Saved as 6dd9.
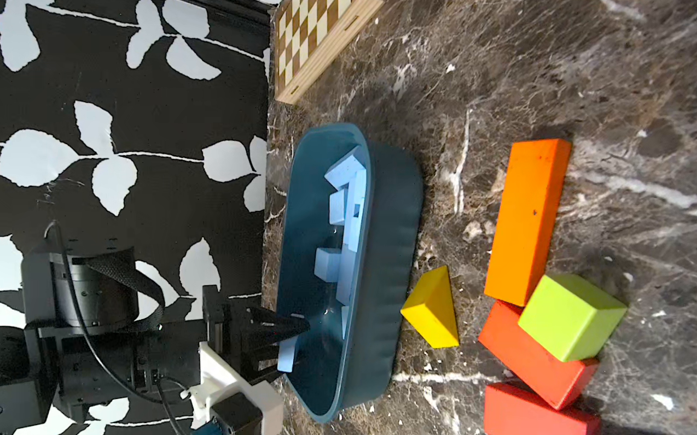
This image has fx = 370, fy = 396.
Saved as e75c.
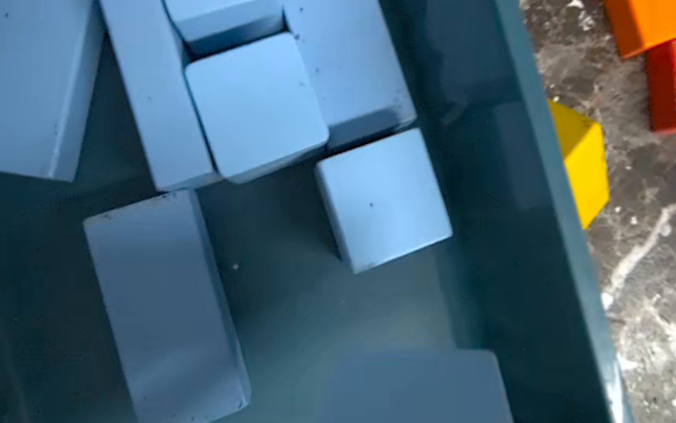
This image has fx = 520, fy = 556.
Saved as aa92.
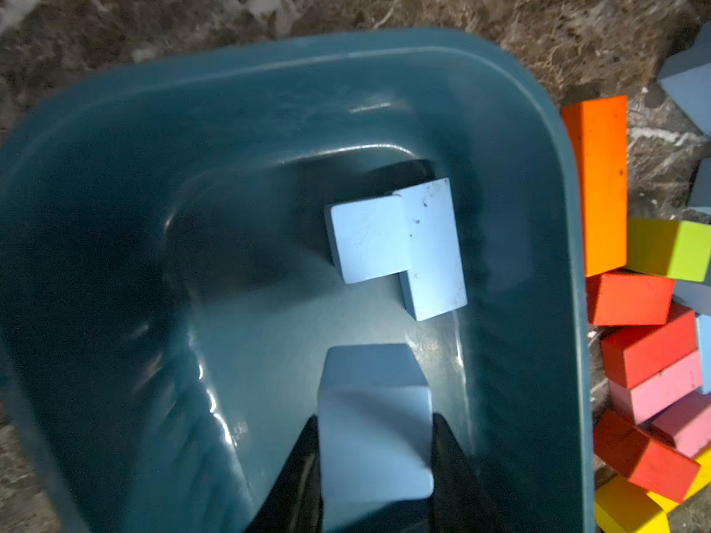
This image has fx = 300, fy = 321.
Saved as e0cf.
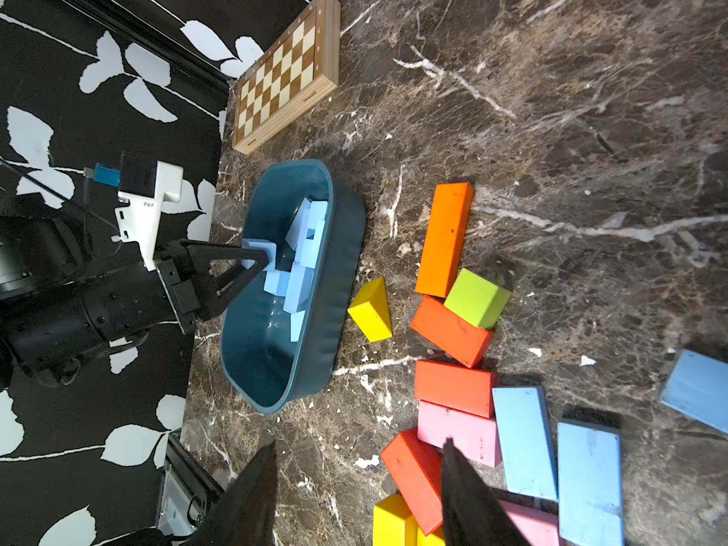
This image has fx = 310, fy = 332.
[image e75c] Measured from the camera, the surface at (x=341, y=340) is 16.9 centimetres away.
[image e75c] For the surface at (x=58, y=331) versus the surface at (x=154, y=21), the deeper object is the surface at (x=58, y=331).
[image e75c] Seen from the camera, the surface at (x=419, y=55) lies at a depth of 15.5 centimetres.
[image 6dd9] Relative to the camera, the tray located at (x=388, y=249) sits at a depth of 29.1 centimetres.
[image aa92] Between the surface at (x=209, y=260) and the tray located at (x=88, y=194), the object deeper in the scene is the surface at (x=209, y=260).
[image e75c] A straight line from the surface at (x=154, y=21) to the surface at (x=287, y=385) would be 10.6 centimetres long.
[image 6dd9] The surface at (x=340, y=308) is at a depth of 42.0 centimetres.
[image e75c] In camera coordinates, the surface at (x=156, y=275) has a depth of 15.1 centimetres.
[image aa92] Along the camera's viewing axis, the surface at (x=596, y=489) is 21.9 centimetres out.
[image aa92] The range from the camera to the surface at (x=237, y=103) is 8.4 centimetres.
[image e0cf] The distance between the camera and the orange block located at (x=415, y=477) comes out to 22.6 centimetres.
